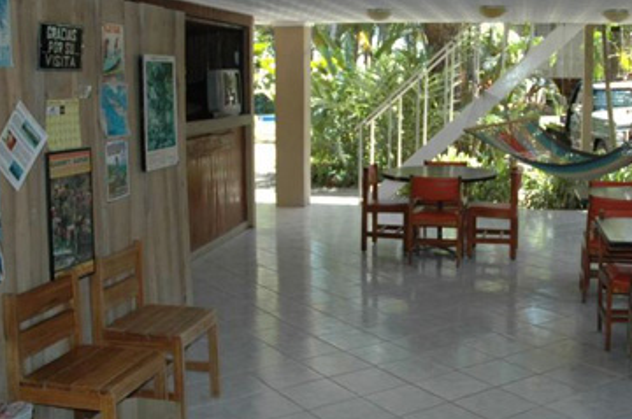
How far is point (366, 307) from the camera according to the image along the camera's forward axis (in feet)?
19.8

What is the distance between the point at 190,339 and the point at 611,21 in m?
7.51

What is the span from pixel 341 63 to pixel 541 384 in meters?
9.14

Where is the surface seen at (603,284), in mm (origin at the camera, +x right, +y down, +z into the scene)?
(1892, 501, 5156)

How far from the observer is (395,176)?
768cm

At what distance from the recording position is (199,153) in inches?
312

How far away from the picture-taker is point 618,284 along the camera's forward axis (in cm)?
479

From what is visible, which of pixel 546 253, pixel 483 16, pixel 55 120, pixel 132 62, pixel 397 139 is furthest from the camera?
pixel 397 139

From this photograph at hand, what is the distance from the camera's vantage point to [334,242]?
838 cm

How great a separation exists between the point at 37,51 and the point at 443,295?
12.3ft

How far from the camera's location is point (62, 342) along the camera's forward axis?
384 cm

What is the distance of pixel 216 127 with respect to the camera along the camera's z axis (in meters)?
8.25

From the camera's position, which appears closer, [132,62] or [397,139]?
[132,62]

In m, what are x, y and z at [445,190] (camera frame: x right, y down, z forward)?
(1.13, -0.17, 6.96)

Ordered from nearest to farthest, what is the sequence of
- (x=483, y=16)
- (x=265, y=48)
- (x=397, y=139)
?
(x=483, y=16), (x=397, y=139), (x=265, y=48)

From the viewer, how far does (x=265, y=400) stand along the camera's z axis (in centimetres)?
434

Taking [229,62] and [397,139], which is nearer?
[229,62]

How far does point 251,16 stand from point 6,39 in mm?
6156

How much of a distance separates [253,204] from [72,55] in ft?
18.8

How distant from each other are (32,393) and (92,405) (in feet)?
0.86

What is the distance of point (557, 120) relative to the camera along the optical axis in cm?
1403

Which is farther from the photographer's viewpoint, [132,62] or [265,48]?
[265,48]

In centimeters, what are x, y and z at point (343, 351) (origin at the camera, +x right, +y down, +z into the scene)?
(17, 89, 505)
